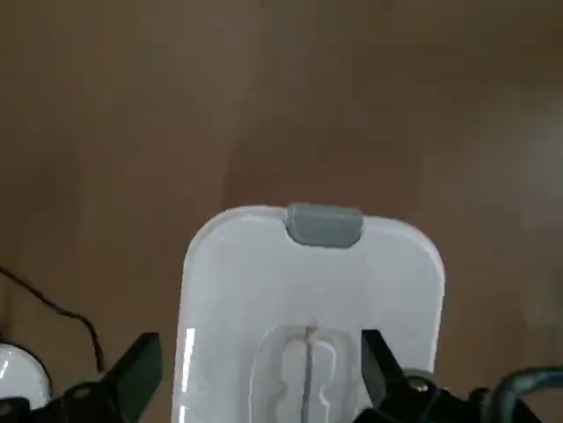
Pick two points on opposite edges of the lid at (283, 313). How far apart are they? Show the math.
True size ≈ 23.4 cm
Edge pixels: (179, 313), (439, 313)
Apparent size = 439 - 179 = 260 px
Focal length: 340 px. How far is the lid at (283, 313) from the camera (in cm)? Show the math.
Distance from the camera = focal length · true size / apparent size = 340 · 23.4 / 260 = 30.6 cm
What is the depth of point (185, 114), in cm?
43.0
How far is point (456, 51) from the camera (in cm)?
44.0
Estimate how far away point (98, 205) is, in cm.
43.7
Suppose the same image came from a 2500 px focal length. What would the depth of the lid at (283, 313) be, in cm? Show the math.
Distance from the camera = focal length · true size / apparent size = 2500 · 23.4 / 260 = 225.0 cm
